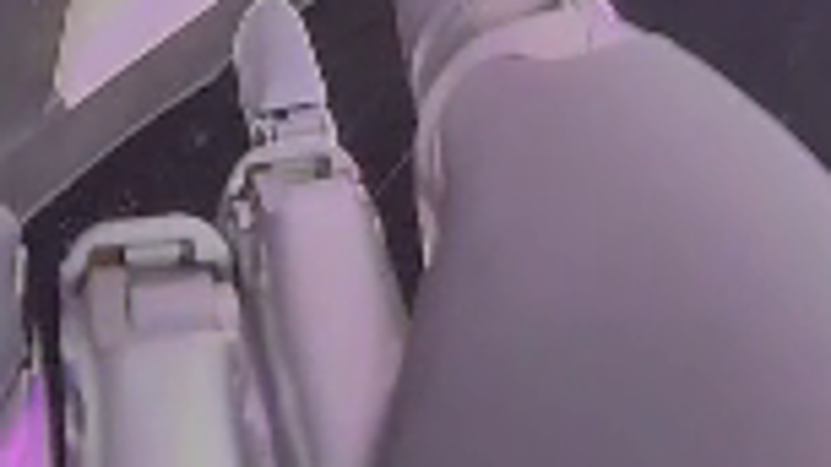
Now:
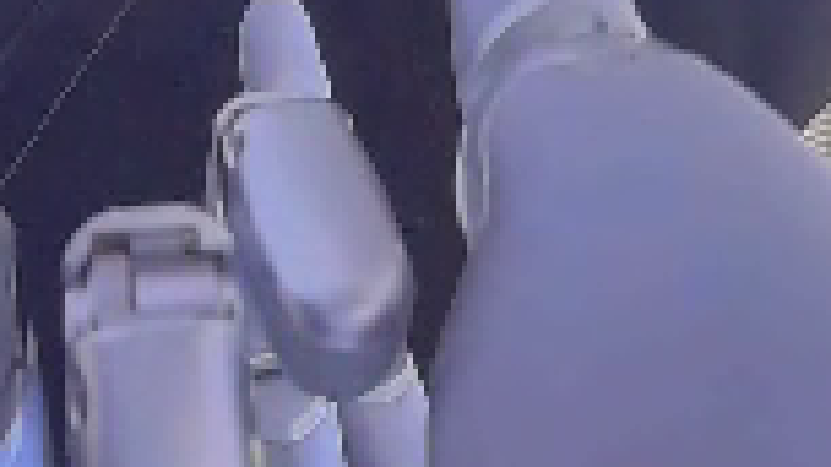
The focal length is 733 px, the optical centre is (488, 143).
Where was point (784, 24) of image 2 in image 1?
out of view
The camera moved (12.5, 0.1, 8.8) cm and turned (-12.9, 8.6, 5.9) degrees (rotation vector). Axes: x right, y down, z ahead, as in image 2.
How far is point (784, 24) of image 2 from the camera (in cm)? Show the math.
Same point in image 1: out of view, so can't triangulate
Depth by eye ≈ 126.9 cm
